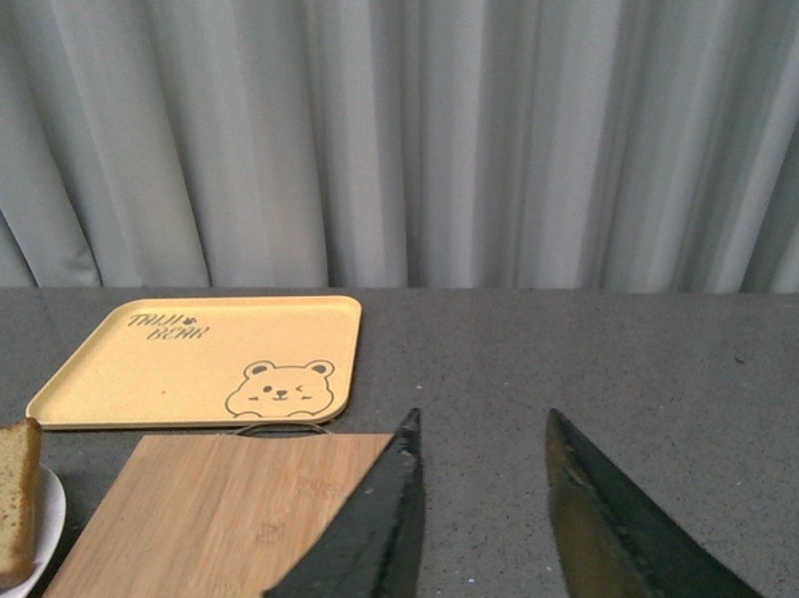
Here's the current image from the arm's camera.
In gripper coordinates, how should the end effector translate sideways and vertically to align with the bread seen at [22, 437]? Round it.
To center the bread seen at [22, 437] on the tool axis, the gripper moves 0.32m to the left and 0.22m down.
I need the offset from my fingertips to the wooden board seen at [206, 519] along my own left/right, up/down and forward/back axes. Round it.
Along the gripper's own axes, the wooden board seen at [206, 519] is offset from the fingertips by 0.18m to the left, 0.27m down and 0.19m forward.
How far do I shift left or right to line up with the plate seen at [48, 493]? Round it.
Compared with the fingertips, the plate seen at [48, 493] sits off to the side by 0.30m to the left.
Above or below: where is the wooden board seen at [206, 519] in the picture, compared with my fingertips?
In the picture, the wooden board seen at [206, 519] is below the fingertips.
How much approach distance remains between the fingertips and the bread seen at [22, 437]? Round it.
The gripper's remaining advance to be level with the bread seen at [22, 437] is 0.22m.
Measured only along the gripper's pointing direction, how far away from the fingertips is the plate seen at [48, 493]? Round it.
The approach-axis offset between the TCP and the plate seen at [48, 493] is 0.20m.
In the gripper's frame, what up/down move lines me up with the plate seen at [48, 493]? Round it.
The TCP, moving up or down in the gripper frame to center on the plate seen at [48, 493], needs to go 0.26m down.
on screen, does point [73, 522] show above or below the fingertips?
Point [73, 522] appears below the fingertips in the picture.
